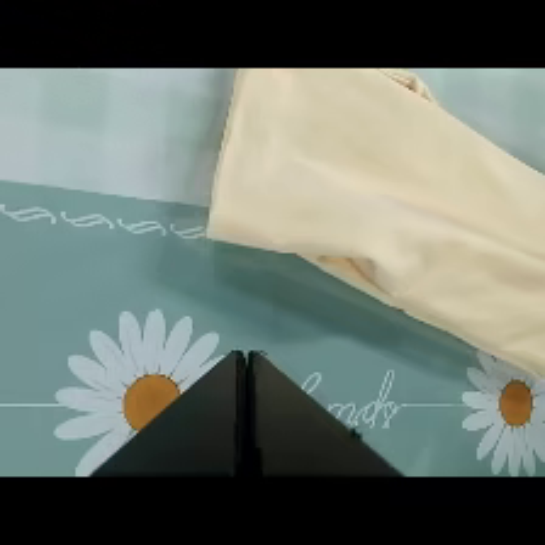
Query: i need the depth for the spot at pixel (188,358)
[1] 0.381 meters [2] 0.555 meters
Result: 1
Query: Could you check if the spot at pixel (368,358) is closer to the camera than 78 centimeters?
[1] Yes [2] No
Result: 1
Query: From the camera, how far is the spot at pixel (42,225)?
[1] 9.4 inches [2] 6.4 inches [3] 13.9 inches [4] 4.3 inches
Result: 3
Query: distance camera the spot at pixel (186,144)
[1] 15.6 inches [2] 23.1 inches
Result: 1
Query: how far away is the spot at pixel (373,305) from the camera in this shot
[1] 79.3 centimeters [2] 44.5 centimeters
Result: 2
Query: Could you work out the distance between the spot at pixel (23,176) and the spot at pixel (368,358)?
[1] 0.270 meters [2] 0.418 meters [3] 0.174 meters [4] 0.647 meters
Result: 1
